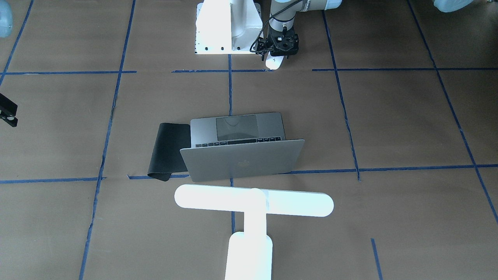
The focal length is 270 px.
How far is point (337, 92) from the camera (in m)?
0.977
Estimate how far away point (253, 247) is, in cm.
42.7
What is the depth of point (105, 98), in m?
0.926
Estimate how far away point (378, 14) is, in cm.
115.3
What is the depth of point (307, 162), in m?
0.861
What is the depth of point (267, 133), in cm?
88.6
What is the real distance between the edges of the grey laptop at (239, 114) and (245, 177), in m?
0.216
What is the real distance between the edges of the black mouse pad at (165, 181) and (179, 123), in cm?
19.9
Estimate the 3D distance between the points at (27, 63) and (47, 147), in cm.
36.4
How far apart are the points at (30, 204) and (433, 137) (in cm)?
128.9
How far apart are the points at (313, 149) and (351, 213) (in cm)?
22.5
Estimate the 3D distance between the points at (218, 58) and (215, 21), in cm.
13.5
